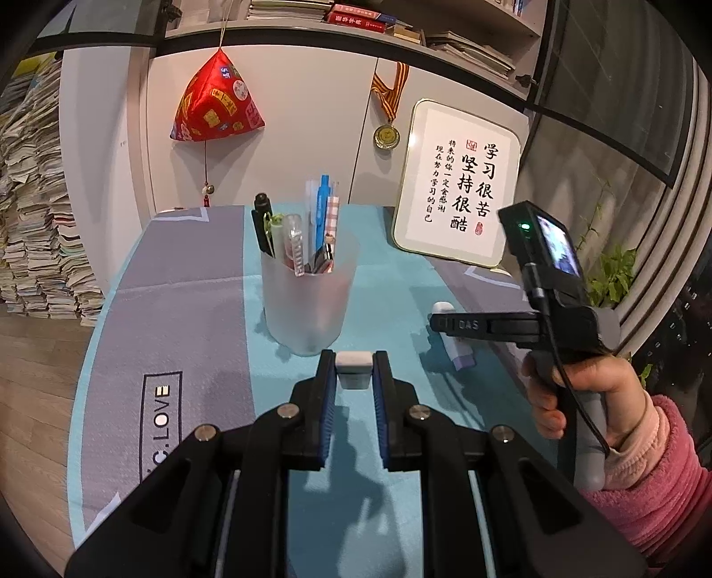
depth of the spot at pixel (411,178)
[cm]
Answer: 36.6 centimeters
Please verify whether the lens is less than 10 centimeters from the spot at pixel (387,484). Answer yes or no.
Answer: no
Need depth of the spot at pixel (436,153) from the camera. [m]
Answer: 0.356 meters
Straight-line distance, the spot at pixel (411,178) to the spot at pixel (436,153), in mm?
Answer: 58 millimeters
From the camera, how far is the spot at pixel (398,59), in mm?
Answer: 466 millimeters
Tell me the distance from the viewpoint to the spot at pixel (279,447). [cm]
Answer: 6.2 centimeters
